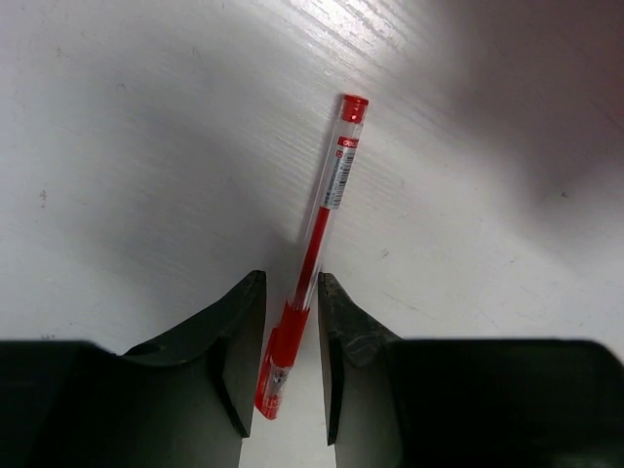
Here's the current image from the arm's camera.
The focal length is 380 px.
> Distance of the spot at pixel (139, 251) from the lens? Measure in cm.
~14.5 centimetres
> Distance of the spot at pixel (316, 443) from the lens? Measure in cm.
~20.7 centimetres
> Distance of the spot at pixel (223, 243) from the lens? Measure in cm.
~14.6 centimetres
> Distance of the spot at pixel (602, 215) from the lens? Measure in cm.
~15.6 centimetres
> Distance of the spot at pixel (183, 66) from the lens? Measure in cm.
~11.8 centimetres
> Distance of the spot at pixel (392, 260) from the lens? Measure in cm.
~15.7 centimetres
